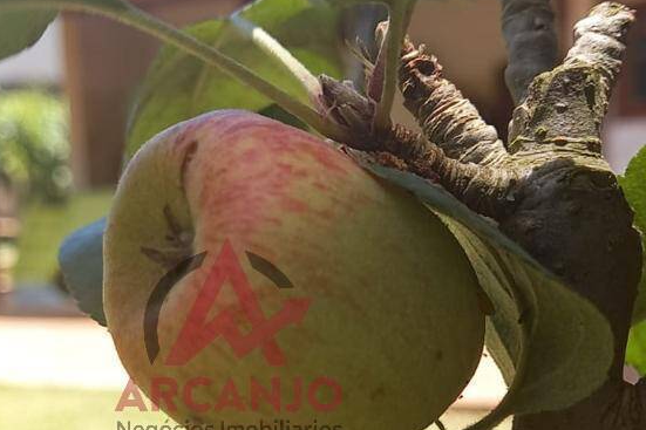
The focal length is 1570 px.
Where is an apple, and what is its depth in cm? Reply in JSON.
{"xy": [284, 295], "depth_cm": 24.9}
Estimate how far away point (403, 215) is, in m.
0.258
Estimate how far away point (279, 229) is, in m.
0.250
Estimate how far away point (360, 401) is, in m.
0.253
